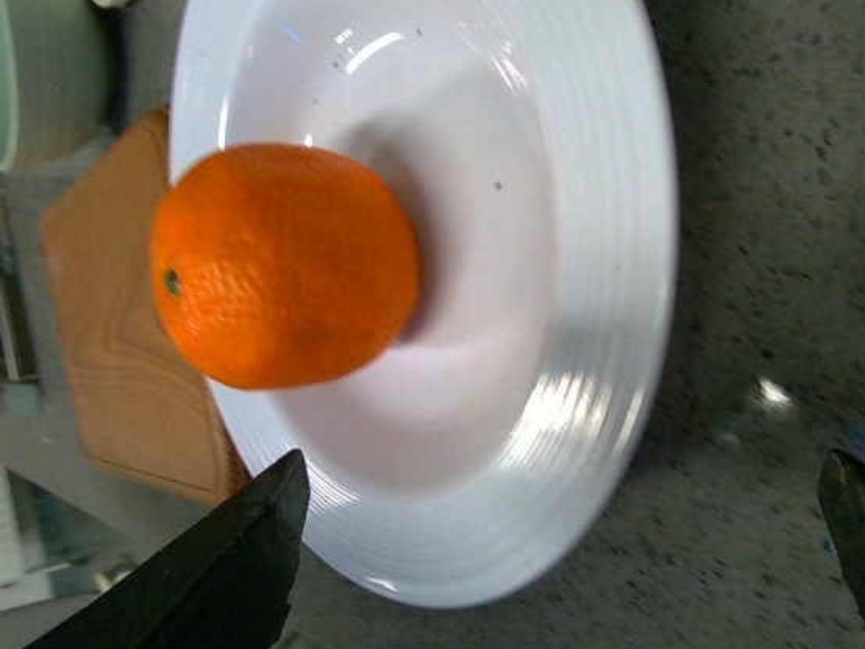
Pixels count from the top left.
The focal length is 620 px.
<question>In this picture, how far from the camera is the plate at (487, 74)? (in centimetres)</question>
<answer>The plate at (487, 74) sits about 16.6 cm away.</answer>
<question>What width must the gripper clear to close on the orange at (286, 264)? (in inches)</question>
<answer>Close to 2.8 in.</answer>
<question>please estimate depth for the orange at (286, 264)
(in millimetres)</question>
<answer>I'd say 153 mm.</answer>
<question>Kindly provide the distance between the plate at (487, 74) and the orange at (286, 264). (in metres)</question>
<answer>It's about 0.073 m.</answer>
